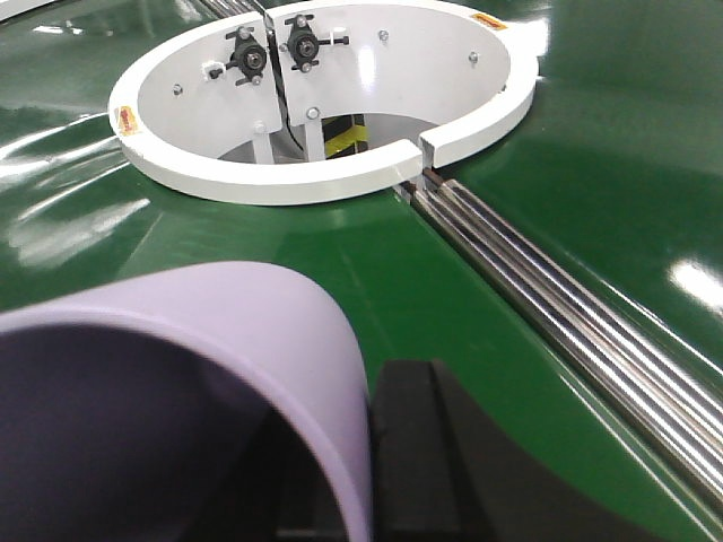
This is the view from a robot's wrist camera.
the surface at [643, 474] ↔ the surface at [461, 26] distance: 31 inches.
depth reading for the surface at [461, 26]: 39 inches.
spatial distance the surface at [621, 33] to the surface at [548, 388]: 30 inches.
lens-to-surface at [649, 251] distance: 23 inches.
camera range to the surface at [548, 388]: 18 inches.
